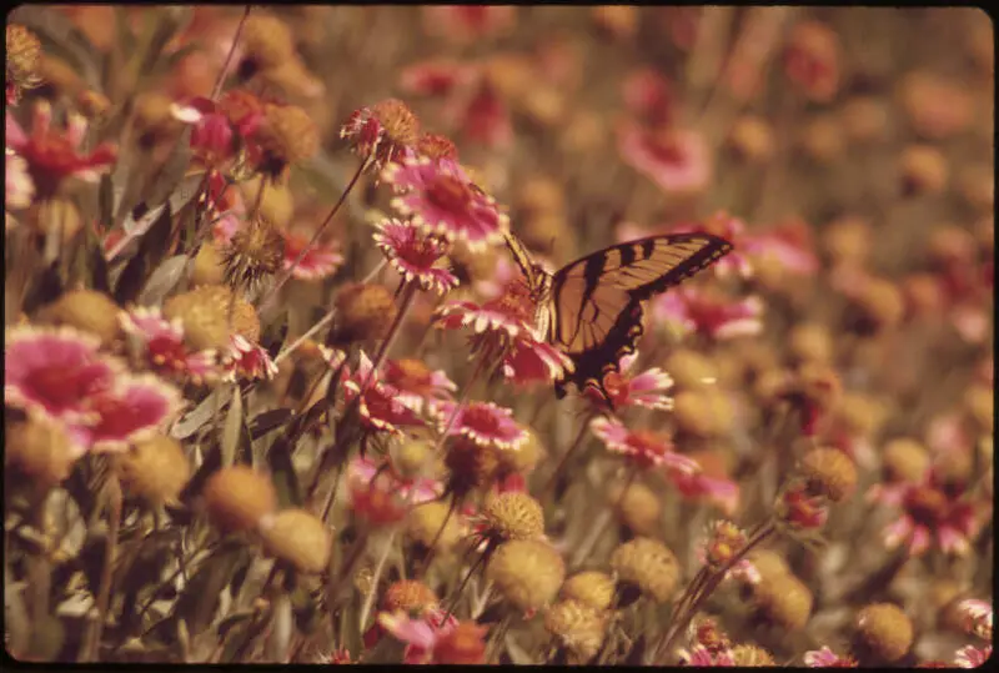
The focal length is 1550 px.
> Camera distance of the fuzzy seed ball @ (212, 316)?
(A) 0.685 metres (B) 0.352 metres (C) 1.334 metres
B
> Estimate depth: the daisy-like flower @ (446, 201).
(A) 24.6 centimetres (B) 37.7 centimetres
B
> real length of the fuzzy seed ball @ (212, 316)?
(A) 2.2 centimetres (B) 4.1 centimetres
A
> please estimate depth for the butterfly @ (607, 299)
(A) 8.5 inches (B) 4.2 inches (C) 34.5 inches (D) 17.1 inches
D
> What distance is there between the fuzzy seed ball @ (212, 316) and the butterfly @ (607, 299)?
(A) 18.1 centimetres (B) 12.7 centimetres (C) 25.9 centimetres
B
